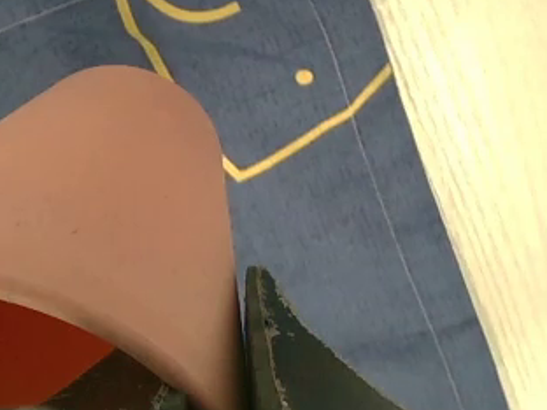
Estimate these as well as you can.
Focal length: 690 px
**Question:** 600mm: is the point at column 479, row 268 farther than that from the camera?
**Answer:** No

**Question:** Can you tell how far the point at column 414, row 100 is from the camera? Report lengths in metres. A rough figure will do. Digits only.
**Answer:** 0.27

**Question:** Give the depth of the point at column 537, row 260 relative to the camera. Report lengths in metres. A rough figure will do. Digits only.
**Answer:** 0.30

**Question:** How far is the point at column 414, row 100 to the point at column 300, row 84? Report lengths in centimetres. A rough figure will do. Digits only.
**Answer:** 5

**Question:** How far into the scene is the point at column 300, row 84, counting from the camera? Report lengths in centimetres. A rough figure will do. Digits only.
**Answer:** 26

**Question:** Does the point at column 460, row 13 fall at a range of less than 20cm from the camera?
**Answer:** No

